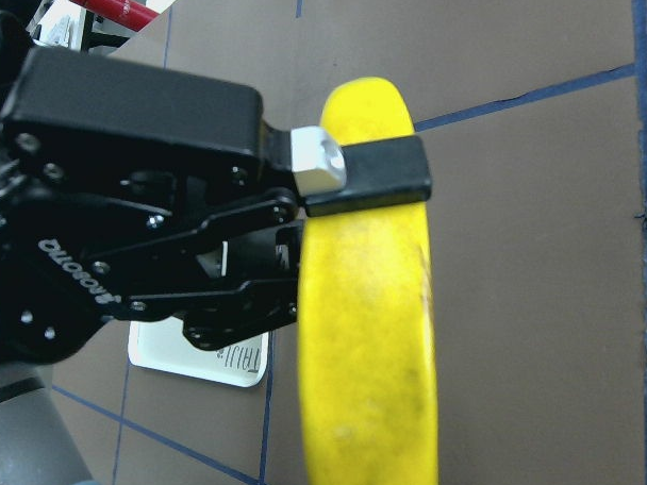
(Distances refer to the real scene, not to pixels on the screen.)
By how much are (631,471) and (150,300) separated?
0.333 metres

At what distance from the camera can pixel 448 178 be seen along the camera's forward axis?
0.461 metres

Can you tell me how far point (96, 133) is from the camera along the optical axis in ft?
0.368

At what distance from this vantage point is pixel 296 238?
7.37 inches

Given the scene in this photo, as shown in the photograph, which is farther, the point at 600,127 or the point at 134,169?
the point at 600,127

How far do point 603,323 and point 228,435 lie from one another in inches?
18.67

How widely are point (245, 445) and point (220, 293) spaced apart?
50.3cm

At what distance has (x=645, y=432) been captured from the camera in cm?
32.2

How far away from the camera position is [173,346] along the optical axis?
30.15 inches

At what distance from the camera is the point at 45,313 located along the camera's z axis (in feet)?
0.521

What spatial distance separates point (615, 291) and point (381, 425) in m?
0.292

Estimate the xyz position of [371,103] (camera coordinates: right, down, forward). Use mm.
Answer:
(15, -44, 155)

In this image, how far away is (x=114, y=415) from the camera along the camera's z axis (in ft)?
2.901

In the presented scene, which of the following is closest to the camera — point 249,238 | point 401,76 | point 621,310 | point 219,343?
point 249,238

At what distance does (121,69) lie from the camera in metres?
0.120

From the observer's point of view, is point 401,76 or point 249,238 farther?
point 401,76

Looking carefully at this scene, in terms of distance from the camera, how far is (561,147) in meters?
0.390

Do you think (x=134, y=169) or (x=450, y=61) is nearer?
(x=134, y=169)

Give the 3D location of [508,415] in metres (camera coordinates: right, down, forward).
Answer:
(0.146, 0.137, 0.388)

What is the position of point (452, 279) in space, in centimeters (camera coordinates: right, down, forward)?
(11.6, 3.3, 44.2)

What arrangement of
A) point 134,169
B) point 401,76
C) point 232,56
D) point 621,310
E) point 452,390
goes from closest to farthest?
point 134,169, point 621,310, point 452,390, point 401,76, point 232,56

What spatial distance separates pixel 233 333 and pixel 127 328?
2.547 ft

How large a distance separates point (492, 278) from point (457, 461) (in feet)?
0.513
